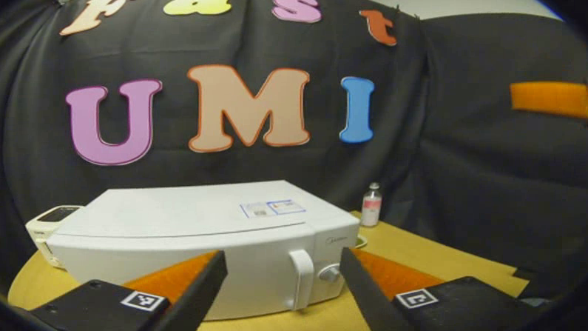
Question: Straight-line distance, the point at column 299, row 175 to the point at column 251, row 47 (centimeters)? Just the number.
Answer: 47.9

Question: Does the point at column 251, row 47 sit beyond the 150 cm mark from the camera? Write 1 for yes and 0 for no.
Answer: 0

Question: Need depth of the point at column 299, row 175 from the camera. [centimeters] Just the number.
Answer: 75.1

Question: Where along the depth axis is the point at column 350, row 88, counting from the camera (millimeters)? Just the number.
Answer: 738

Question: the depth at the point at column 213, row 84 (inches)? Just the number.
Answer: 22.9

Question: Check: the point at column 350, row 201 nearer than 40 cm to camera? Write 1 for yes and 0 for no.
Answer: 0

